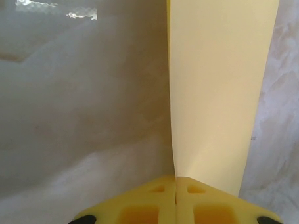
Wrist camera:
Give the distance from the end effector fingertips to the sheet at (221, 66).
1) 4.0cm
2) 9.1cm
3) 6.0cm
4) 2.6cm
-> 3) 6.0cm
